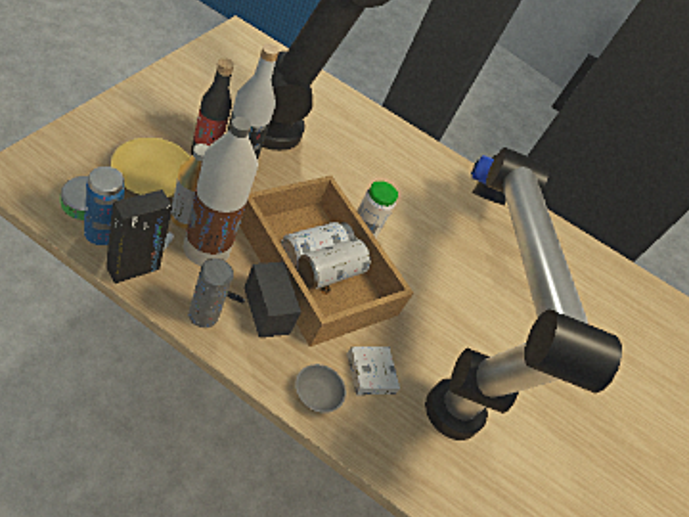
camera proximity the box at <138, 236> vs the spot at <414, 269> ... the box at <138, 236>
camera proximity the spot at <559, 167> vs the can at <333, 263> ... the can at <333, 263>
camera proximity the spot at <25, 399> vs the spot at <140, 263> ... the spot at <140, 263>
camera proximity the spot at <355, 134> vs the spot at <278, 274> ... the spot at <278, 274>
measured depth of the bowl at <150, 165> ... 1.31m
lens-to-bottle at <215, 106> distance ... 1.26m
the spot at <265, 192> depth ... 1.27m
distance the bottle at <215, 106> to the bowl at <150, 165> ... 0.18m
